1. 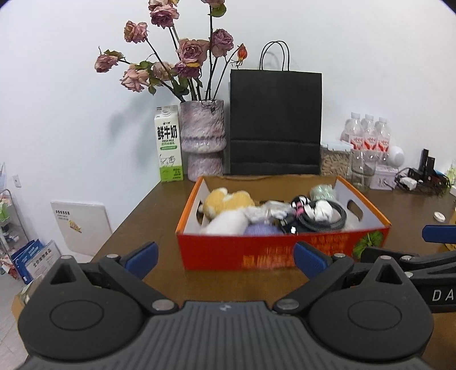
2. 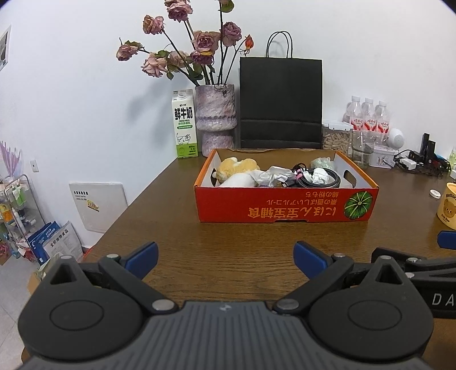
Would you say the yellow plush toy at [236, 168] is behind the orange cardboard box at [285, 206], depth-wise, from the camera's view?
Yes.

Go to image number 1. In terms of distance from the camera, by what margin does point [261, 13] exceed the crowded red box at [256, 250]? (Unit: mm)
224 mm.

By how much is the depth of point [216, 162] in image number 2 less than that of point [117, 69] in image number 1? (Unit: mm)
103 mm.

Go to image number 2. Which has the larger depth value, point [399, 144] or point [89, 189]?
Point [89, 189].

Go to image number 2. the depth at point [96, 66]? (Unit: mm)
694 mm.

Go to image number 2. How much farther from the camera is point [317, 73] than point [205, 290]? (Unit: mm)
269 mm.

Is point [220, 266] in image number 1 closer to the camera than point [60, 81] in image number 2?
Yes.

